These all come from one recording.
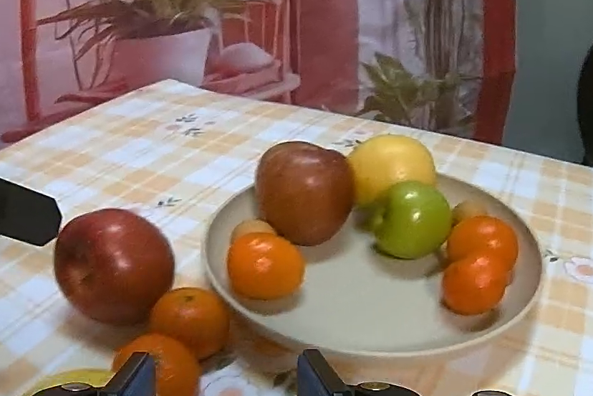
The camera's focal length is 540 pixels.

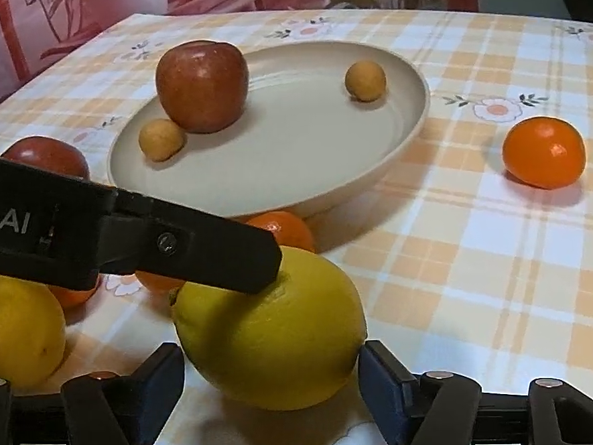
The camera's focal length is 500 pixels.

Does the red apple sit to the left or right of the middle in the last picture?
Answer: Left
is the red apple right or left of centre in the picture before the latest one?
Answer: Left
